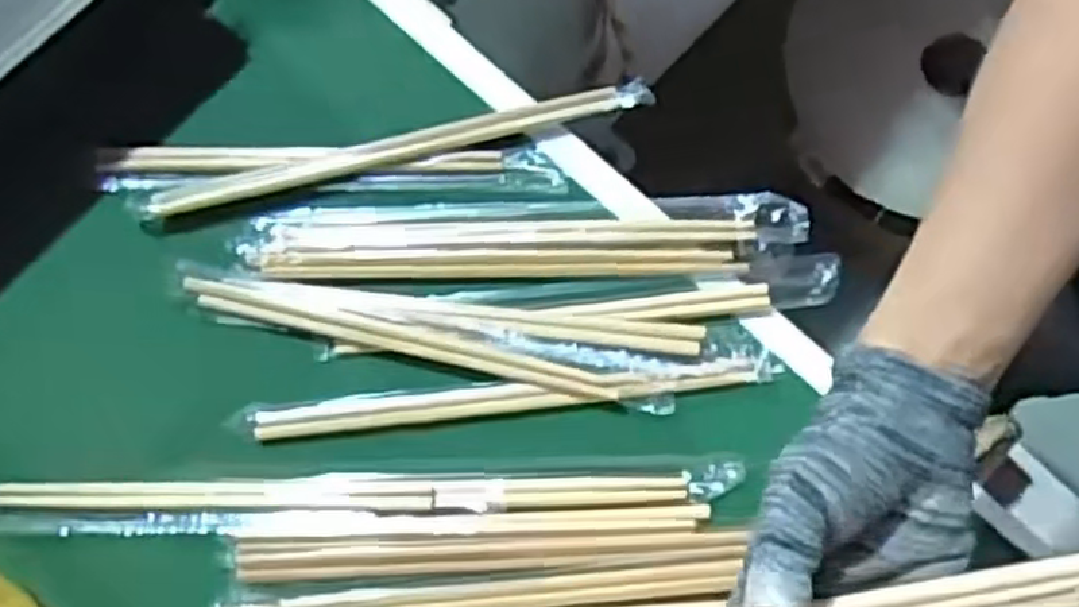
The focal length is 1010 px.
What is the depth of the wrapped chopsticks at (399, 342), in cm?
54.1
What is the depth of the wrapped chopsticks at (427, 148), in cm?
56.7
